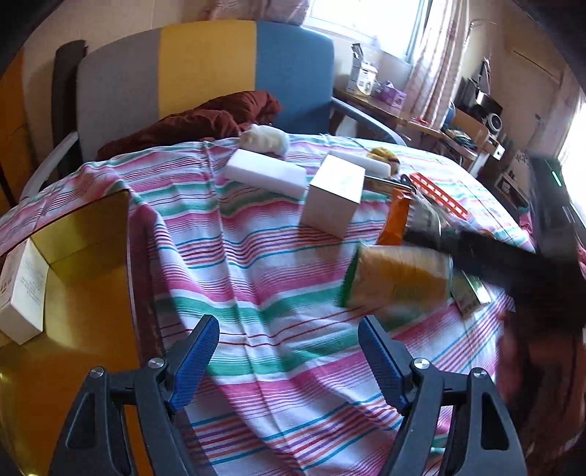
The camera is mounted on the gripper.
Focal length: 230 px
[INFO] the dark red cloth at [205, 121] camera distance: 0.46 m.
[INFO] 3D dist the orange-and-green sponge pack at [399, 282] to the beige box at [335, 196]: 0.10 m.
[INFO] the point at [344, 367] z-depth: 0.15 m.
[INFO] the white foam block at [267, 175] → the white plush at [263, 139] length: 0.11 m.
